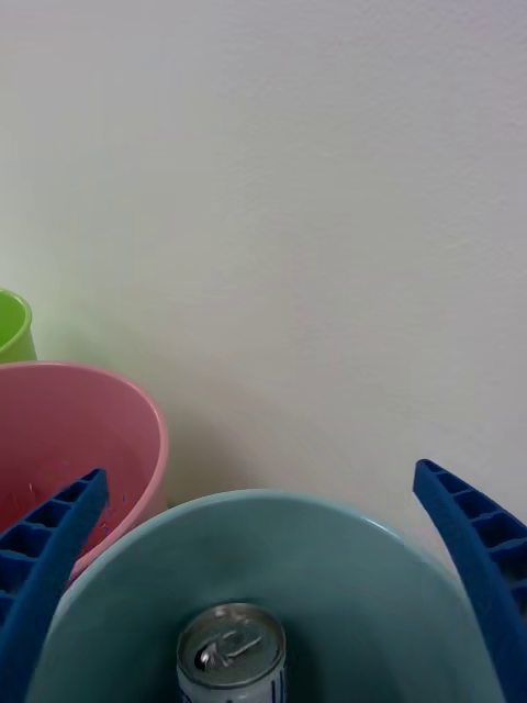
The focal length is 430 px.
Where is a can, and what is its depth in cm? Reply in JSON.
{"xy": [231, 654], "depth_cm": 19.8}
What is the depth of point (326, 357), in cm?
29.0
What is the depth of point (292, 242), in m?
0.271
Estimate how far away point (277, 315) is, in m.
0.296
